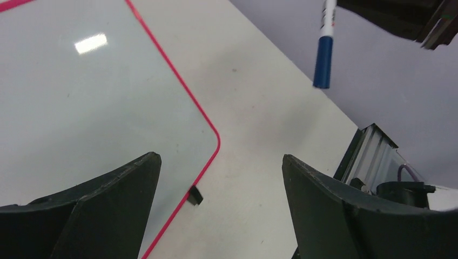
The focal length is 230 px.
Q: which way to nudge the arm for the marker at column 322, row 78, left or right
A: That's right.
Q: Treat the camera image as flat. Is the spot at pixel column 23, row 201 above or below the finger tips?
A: In the camera image, the spot at pixel column 23, row 201 is below the finger tips.
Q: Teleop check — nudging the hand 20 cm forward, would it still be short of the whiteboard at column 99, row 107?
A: Nope
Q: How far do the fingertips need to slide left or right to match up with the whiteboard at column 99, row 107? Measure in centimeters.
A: My estimate is 13.4 cm to the left.
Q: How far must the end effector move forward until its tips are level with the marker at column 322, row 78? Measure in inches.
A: Close to 2.3 in.
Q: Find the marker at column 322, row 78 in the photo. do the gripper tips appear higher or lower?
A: In the photo, the gripper tips appear lower than the marker at column 322, row 78.
